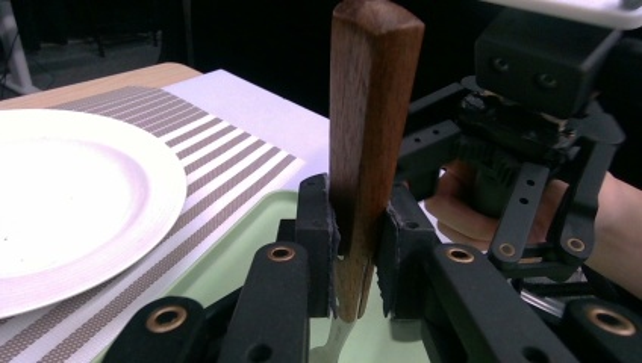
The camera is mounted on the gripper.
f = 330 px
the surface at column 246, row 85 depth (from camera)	54.0 cm.
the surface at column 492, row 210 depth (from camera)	18.8 cm.
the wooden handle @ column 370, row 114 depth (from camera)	6.5 cm.
